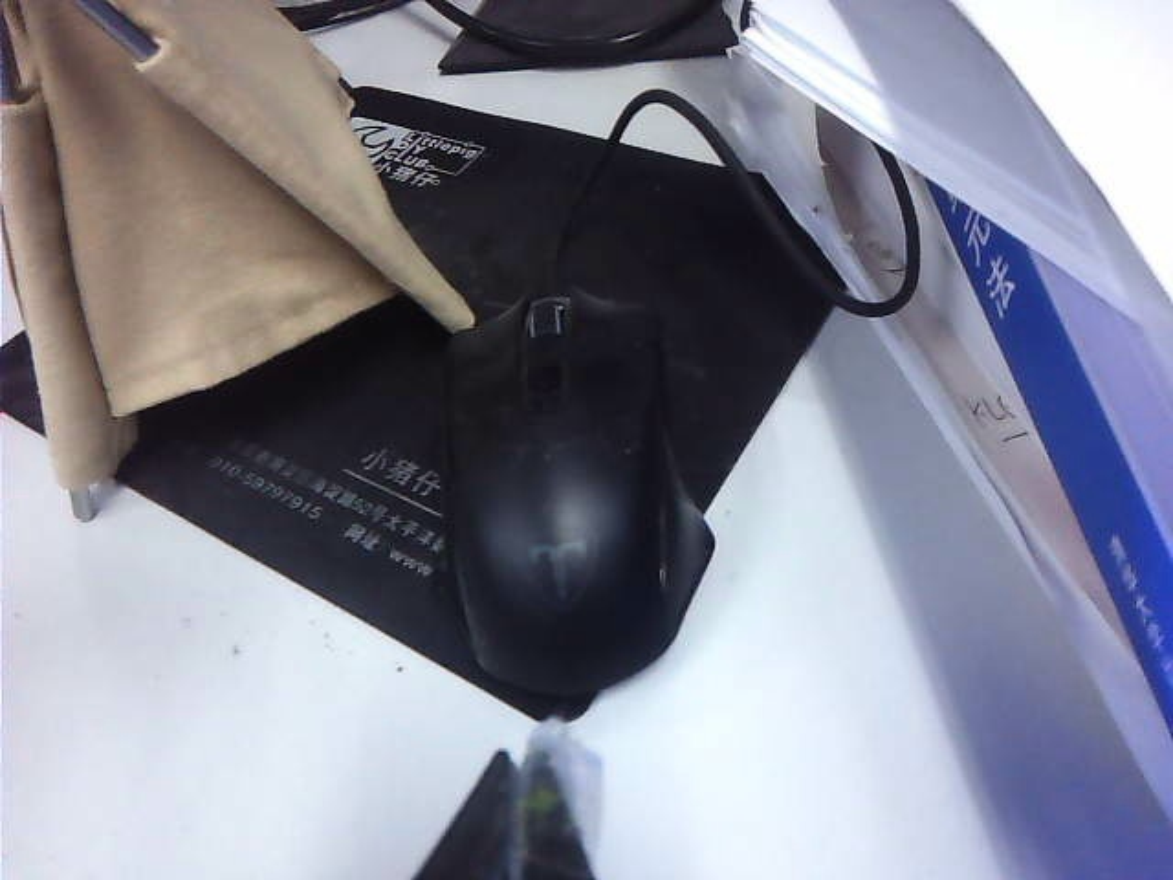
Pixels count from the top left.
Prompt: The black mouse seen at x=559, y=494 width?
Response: Approximately 5.7 centimetres.

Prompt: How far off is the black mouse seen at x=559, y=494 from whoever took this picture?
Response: I'd say 18.5 centimetres.

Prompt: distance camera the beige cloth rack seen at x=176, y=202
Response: Its depth is about 19.6 centimetres.

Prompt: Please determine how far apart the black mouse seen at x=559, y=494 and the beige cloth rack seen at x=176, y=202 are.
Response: ~11.3 centimetres

